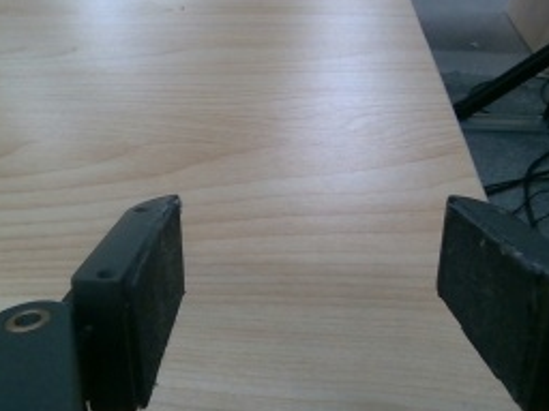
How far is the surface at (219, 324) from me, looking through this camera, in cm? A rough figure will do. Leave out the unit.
14
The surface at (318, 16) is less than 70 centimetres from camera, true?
yes
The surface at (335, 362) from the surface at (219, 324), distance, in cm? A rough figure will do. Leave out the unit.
4
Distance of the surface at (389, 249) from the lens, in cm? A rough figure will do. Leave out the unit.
16
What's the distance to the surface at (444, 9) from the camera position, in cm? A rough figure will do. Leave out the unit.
185
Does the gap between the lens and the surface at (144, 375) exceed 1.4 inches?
yes
